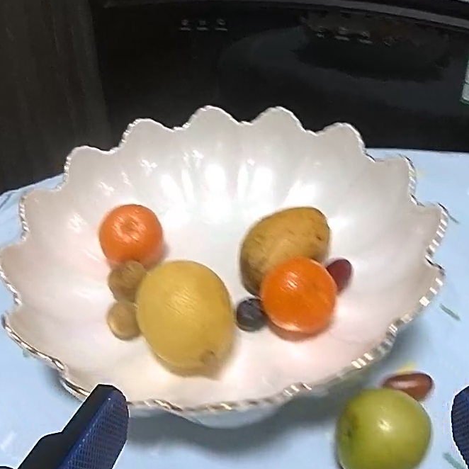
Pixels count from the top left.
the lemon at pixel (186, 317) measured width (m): 0.053
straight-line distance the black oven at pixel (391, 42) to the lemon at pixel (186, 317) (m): 0.410
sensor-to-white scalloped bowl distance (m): 0.361
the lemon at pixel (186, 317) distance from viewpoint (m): 0.218
